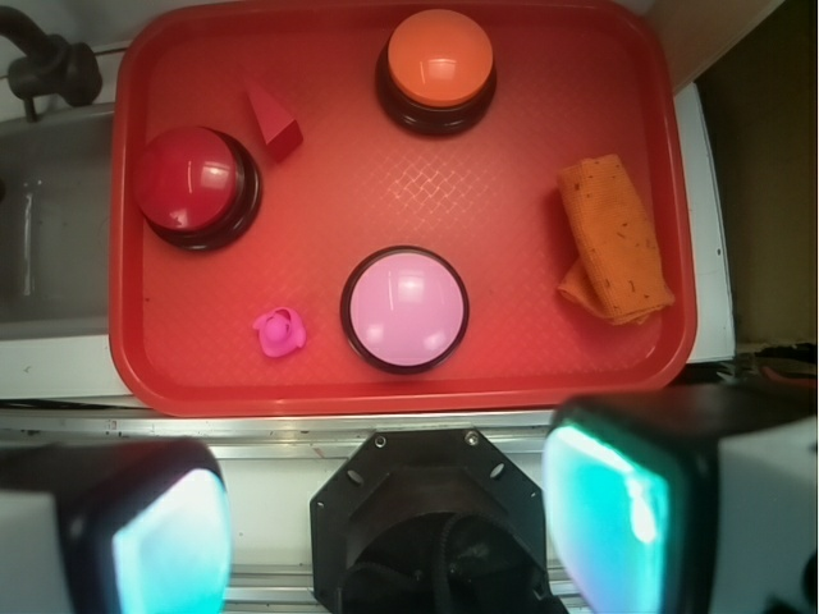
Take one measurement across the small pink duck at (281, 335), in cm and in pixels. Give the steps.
True size ≈ 3.1 cm
Edge pixels: (272, 311), (289, 353)
Size in the image = √((289 − 272)² + (353 − 311)²) = 45 px
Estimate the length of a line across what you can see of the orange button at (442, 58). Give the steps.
True size ≈ 7.3 cm
Edge pixels: (387, 58), (493, 58)
Size in the image = 493 − 387 = 106 px
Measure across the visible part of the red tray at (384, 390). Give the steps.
True size ≈ 41.5 cm
Edge pixels: (111, 208), (685, 208)
Size in the image = 685 − 111 = 574 px
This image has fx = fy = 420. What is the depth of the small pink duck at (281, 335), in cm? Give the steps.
Distance from the camera = focal length × true size ÷ size in the image = 420 × 3.1 ÷ 45 = 28.9 cm
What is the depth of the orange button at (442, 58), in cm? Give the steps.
Distance from the camera = focal length × true size ÷ size in the image = 420 × 7.3 ÷ 106 = 28.9 cm
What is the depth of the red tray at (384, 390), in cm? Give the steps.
Distance from the camera = focal length × true size ÷ size in the image = 420 × 41.5 ÷ 574 = 30.4 cm
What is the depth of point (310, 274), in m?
0.307
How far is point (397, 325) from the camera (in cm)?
26.9
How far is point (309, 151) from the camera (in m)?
0.314
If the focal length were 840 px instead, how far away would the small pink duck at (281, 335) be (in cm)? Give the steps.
Distance from the camera = focal length × true size ÷ size in the image = 840 × 3.1 ÷ 45 = 57.9 cm
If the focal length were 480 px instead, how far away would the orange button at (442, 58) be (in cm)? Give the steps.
Distance from the camera = focal length × true size ÷ size in the image = 480 × 7.3 ÷ 106 = 33.1 cm
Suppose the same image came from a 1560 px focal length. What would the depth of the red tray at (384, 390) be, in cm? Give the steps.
Distance from the camera = focal length × true size ÷ size in the image = 1560 × 41.5 ÷ 574 = 112.8 cm
